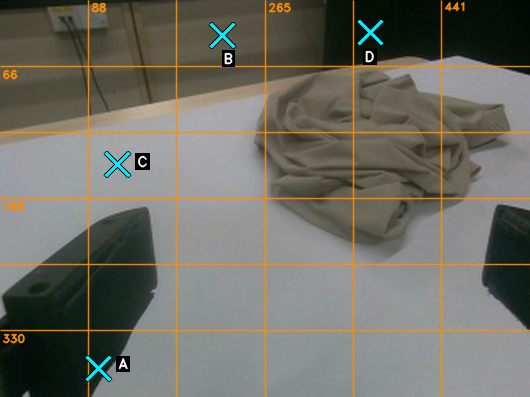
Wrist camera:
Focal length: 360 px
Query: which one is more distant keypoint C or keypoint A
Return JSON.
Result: {"answer": "keypoint C"}
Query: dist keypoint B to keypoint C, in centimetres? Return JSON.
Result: {"answer_cm": 143.5}
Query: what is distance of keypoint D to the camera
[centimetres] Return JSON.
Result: {"answer_cm": 141.2}
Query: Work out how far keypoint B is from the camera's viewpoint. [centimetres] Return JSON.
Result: {"answer_cm": 159.6}
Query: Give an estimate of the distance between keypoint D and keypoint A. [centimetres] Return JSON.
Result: {"answer_cm": 158.0}
